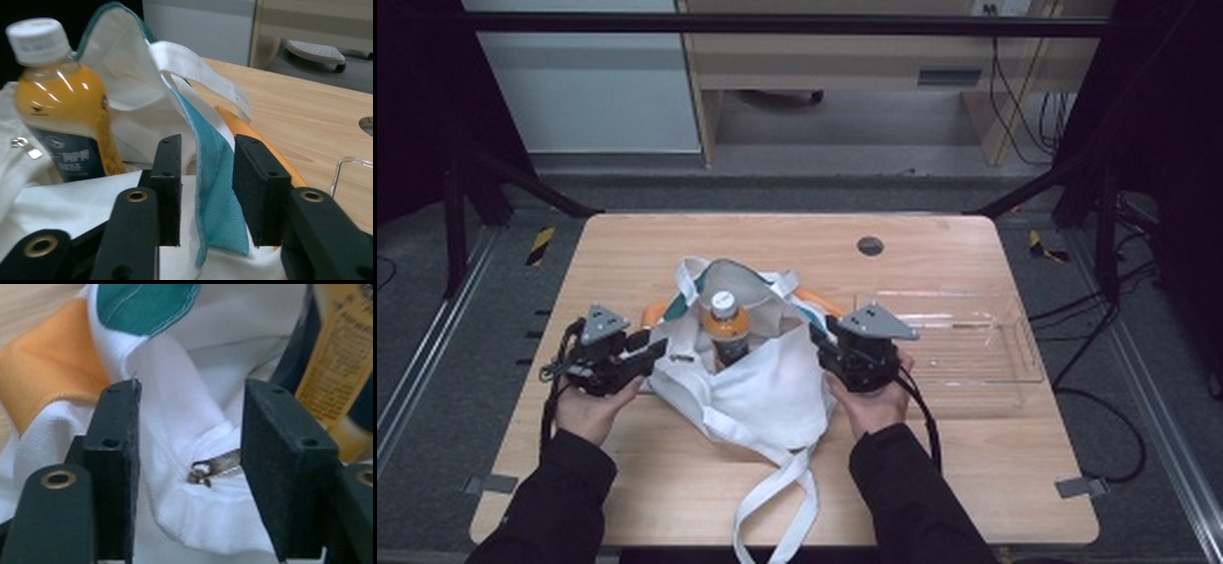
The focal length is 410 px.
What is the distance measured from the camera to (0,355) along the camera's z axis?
16.5cm

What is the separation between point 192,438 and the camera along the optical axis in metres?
0.169

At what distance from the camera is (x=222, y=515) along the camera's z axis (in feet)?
0.460

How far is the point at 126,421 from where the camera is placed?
0.085m

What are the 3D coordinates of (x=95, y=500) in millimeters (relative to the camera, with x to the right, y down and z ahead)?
(-17, 14, 77)

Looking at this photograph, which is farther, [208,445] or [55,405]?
[208,445]

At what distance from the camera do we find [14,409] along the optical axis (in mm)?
157

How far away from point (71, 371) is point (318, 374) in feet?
0.325

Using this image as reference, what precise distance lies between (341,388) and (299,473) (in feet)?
0.324

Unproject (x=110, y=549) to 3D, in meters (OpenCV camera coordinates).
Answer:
(-0.015, 0.024, 0.080)

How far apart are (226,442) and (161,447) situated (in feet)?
0.118

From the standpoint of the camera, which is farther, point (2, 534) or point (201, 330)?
point (201, 330)

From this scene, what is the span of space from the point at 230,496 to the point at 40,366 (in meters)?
0.089

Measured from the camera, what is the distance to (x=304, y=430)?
83 mm

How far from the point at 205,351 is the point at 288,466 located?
0.547 feet

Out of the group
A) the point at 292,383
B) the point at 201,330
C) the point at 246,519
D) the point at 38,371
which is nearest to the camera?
the point at 246,519

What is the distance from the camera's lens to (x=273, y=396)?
0.320 feet

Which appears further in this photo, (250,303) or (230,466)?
(250,303)

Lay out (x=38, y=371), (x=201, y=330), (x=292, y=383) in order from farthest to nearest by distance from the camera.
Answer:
(x=201, y=330) → (x=292, y=383) → (x=38, y=371)

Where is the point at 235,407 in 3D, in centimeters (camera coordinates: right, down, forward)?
(2.6, -0.9, 22.4)

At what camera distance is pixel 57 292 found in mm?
277

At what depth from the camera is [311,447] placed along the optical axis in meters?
0.076
